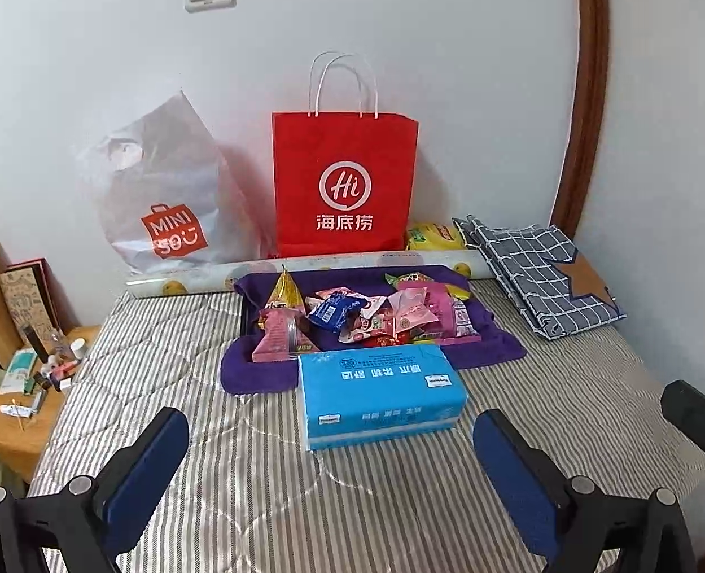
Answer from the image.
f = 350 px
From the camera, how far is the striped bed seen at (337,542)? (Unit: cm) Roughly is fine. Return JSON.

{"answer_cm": 22}

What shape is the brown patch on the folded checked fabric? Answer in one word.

star

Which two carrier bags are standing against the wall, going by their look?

a white plastic bag and a red paper bag

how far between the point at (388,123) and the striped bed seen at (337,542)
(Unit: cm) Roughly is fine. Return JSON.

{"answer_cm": 54}

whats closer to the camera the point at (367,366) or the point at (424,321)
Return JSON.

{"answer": "point at (367,366)"}

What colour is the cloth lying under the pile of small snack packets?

dark purple

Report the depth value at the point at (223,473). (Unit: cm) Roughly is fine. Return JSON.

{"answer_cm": 27}

